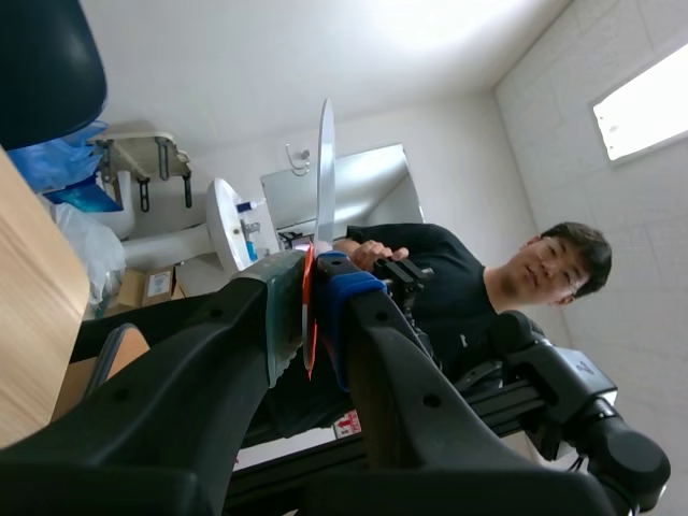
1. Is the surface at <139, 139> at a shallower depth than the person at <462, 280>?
No.
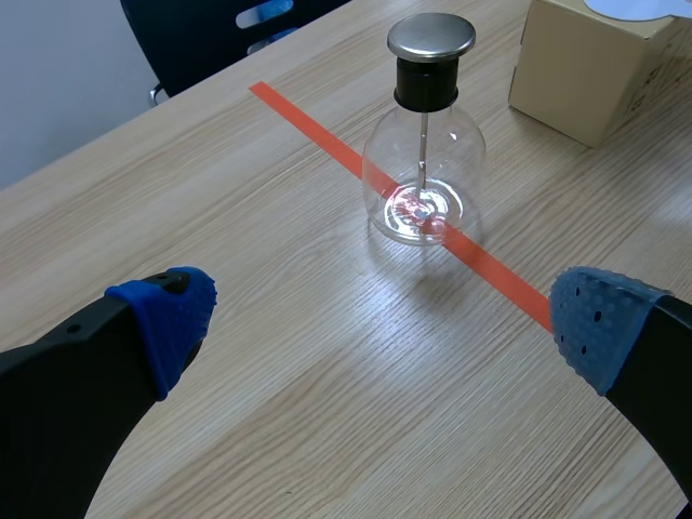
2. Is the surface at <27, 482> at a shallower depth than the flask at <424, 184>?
Yes.
